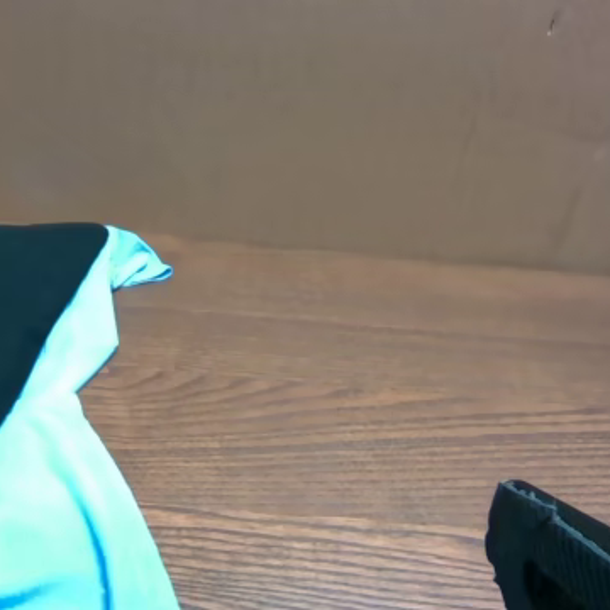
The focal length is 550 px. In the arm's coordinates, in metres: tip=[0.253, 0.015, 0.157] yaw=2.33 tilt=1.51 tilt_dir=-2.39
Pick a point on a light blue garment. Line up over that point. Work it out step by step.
Light blue garment: pixel (61, 549)
Going straight down, the gripper lands: below the image
Gap right in the image ≈ -0.064 m
Gap up in the image ≈ 0.104 m
Image right, in the arm's axes = (cos(yaw), sin(yaw)) = (cos(2.33), sin(2.33)) = (-0.688, 0.725)
Image up, in the arm's axes = (-sin(yaw), cos(yaw)) = (-0.725, -0.688)
Move = gap right × image right + gap up × image up = -0.064 × (-0.688, 0.725) + 0.104 × (-0.725, -0.688) = (-0.031, -0.118) m
Target = tip + move = (0.253, 0.015) + (-0.031, -0.118) = (0.222, -0.103) m
Length of the move = √((-0.031)² + (-0.118)²) = 0.122 m
Lined up before the move (within 0.02 m)? 0.122 ≥ 0.02, so no
